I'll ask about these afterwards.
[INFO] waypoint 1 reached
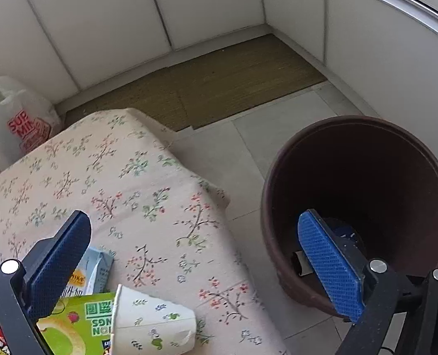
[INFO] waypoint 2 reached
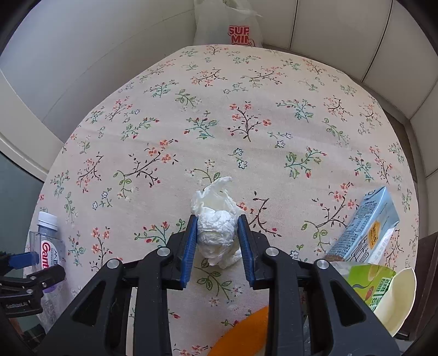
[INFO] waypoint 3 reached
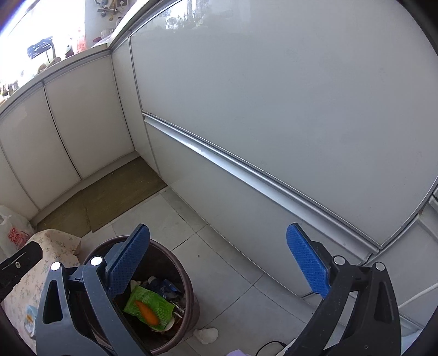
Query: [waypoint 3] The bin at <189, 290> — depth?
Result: 23.1 cm
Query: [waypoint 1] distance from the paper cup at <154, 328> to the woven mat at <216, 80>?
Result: 83.5 cm
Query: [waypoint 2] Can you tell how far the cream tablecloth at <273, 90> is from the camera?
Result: 20.7 cm
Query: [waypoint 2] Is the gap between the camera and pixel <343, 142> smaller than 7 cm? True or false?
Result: false
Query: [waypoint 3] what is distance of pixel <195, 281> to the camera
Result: 49.2 cm
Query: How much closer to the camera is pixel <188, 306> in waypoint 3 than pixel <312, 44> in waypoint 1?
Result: 48.5 cm
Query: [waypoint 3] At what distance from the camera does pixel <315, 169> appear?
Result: 17.4 cm
